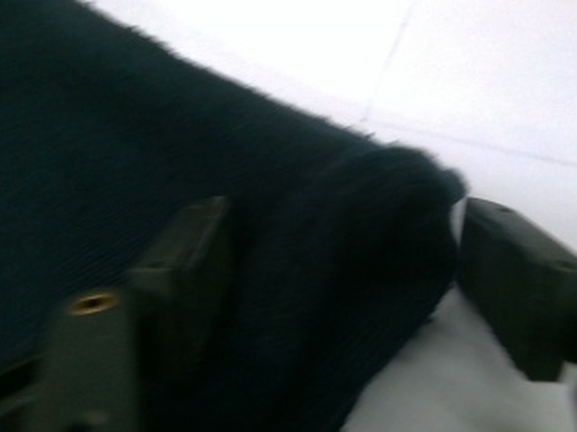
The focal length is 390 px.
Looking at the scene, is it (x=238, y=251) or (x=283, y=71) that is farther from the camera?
(x=283, y=71)

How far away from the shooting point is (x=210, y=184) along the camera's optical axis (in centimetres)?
10.6

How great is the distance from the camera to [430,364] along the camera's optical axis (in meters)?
0.096

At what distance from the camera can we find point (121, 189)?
0.374 ft

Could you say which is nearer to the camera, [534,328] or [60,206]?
[534,328]

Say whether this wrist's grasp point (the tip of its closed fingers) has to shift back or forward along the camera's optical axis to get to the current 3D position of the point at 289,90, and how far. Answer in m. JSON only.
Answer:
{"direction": "forward", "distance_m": 0.037}

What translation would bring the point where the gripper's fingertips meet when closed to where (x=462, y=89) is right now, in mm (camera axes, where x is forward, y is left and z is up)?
(24, -46, 52)

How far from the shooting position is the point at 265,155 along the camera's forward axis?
10.2 centimetres

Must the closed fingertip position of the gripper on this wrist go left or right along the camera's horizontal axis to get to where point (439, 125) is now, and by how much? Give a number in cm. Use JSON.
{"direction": "right", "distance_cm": 3.6}

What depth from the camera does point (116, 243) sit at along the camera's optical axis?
10.4 cm

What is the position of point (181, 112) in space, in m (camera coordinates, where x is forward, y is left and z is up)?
(0.115, 0.031, 0.030)

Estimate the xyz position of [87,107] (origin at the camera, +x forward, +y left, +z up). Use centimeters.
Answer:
(13.4, 6.7, 3.6)

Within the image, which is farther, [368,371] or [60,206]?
[60,206]

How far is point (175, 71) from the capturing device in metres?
0.126

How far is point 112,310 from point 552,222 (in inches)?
4.45

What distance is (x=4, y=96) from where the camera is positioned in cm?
14.9

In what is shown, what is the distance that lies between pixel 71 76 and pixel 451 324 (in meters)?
0.146

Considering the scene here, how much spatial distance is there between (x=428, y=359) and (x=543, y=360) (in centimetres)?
3.4

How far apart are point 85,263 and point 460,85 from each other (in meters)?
0.132

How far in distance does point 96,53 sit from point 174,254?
0.103 m

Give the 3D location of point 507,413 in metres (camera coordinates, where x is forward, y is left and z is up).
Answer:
(0.088, -0.051, -0.046)

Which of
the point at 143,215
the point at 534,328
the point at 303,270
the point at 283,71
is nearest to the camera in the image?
the point at 534,328

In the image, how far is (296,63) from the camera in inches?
6.10

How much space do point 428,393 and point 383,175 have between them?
0.054 metres

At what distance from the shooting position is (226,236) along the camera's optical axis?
0.301ft

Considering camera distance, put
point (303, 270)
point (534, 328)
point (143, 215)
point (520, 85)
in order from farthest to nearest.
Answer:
point (520, 85), point (143, 215), point (303, 270), point (534, 328)

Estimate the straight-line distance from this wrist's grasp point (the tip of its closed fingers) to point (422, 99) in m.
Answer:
0.062
